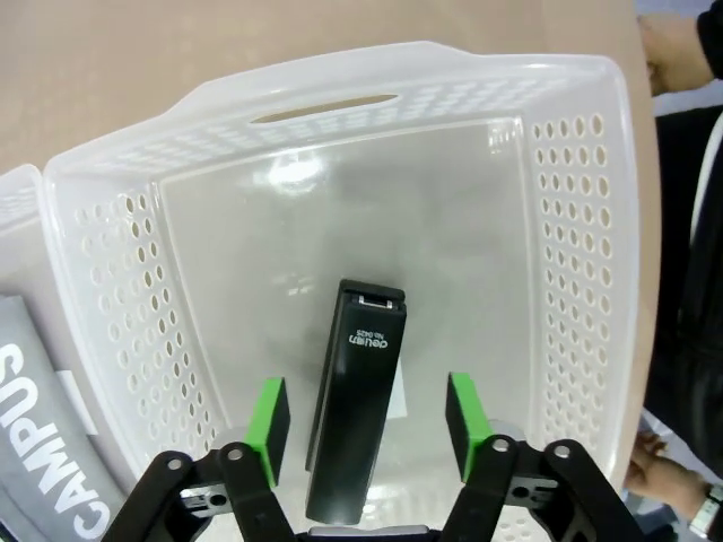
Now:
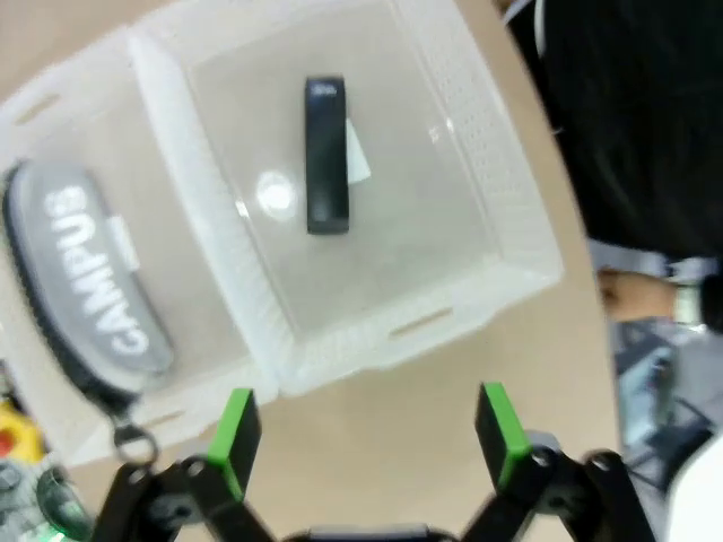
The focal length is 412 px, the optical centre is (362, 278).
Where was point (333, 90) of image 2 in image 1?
[386, 348]
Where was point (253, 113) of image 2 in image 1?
[255, 297]
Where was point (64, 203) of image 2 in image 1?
[2, 367]
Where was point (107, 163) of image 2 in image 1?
[51, 299]
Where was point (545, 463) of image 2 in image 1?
on the gripper
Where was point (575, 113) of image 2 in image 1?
[685, 337]
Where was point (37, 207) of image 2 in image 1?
out of view
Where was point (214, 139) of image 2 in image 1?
[193, 319]
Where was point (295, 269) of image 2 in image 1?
[285, 490]
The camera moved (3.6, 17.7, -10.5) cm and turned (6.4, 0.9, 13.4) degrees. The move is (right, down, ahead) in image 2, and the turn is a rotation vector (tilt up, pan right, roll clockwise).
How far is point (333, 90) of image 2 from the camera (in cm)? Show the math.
In image 1: (386, 348)
Lens distortion: too large to triangulate
Estimated depth ≈ 27.0 cm
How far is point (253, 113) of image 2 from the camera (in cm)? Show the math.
In image 1: (255, 297)
Lens distortion: too large to triangulate
Estimated depth ≈ 30.5 cm
